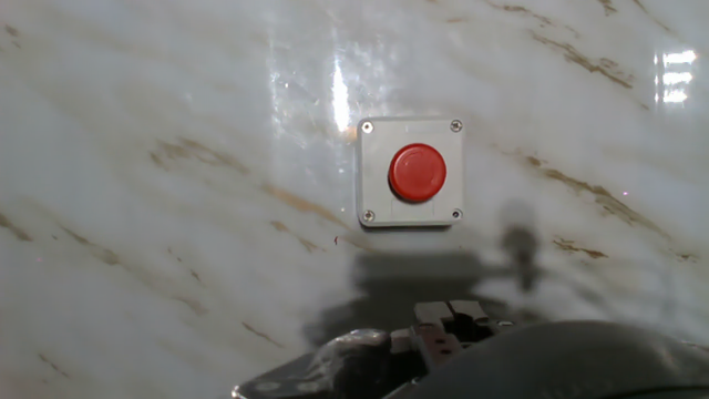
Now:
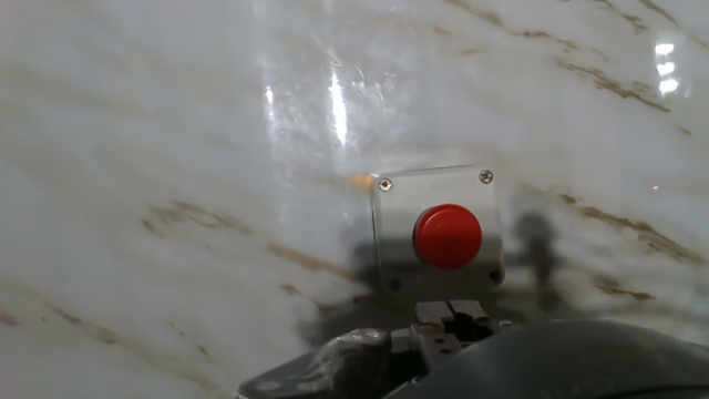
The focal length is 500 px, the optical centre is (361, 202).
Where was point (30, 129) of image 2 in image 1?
[54, 63]
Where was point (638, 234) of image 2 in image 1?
[595, 197]
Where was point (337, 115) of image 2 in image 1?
[331, 70]
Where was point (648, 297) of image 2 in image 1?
[601, 255]
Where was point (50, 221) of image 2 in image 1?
[66, 148]
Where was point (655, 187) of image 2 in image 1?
[613, 158]
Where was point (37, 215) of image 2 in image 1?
[54, 142]
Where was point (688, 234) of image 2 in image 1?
[641, 200]
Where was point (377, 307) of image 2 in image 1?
[356, 247]
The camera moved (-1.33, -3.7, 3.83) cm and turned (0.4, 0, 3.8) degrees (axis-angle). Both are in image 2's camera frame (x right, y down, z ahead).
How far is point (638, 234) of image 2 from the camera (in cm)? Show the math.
Same point in image 1: (595, 197)
Lens distortion: small
Corrected for the turn = (595, 197) rotated by (-0.4, 0, -3.8) degrees = (594, 185)
Parallax in y = 185 − 234 = -49 px
Pixels from centre = 185 − 202 = -17 px
Depth = (focal length × move down − pixels from centre × move ahead) / parallax = (500 × (-3.7) − (-17) × 3.83) / (-49) = (-1850 − (-65.11)) / (-49) = -1784.89 / (-49) = 36.4 cm
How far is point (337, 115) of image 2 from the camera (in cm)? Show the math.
Same point in image 1: (331, 70)
Lens distortion: small
Corrected for the turn = (331, 70) rotated by (-0.4, 0, -3.8) degrees = (323, 76)
Parallax in y = 76 − 115 = -39 px
Pixels from centre = 76 − 202 = -126 px
Depth = (focal length × move down − pixels from centre × move ahead) / parallax = (500 × (-3.7) − (-126) × 3.83) / (-39) = (-1850 − (-482.58)) / (-39) = -1367.42 / (-39) = 35.1 cm
